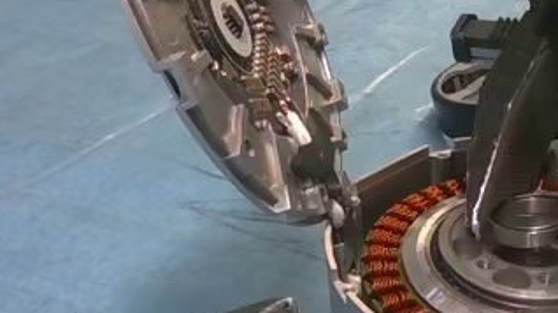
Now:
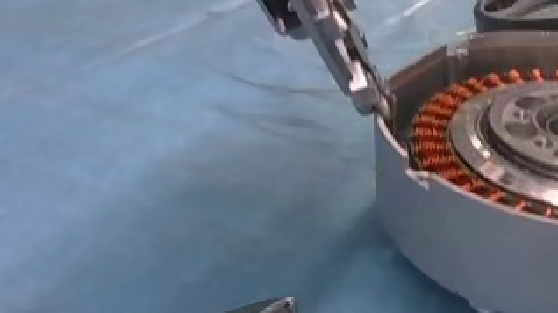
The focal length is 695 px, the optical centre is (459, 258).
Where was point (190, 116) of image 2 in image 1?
[159, 217]
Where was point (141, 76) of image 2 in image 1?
[110, 175]
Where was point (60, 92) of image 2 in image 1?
[31, 196]
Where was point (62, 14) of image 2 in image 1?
[29, 109]
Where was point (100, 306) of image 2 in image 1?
out of view
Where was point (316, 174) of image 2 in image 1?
[284, 275]
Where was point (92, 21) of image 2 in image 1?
[59, 115]
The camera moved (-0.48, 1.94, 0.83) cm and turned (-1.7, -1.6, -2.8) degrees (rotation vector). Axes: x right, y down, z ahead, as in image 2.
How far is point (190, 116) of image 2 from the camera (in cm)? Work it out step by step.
Same point in image 1: (159, 217)
Lens distortion: small
Corrected for the turn = (159, 217) rotated by (1.7, 1.6, 2.8) degrees = (184, 183)
Parallax in y = 183 - 116 = 67 px
Pixels from centre = 183 - 258 = -75 px
Depth = (focal length * move down - pixels from centre * move ahead) / parallax = (695 * 1.94 - (-75) * 0.83) / 67 = (1348.3 - (-62.25)) / 67 = 1410.55 / 67 = 21.1 cm
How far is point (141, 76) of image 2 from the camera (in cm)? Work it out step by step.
Same point in image 1: (110, 175)
Lens distortion: small
Corrected for the turn = (110, 175) rotated by (1.7, 1.6, 2.8) degrees = (137, 139)
Parallax in y = 139 - 76 = 63 px
Pixels from centre = 139 - 258 = -119 px
Depth = (focal length * move down - pixels from centre * move ahead) / parallax = (695 * 1.94 - (-119) * 0.83) / 63 = (1348.3 - (-98.77)) / 63 = 1447.07 / 63 = 23.0 cm
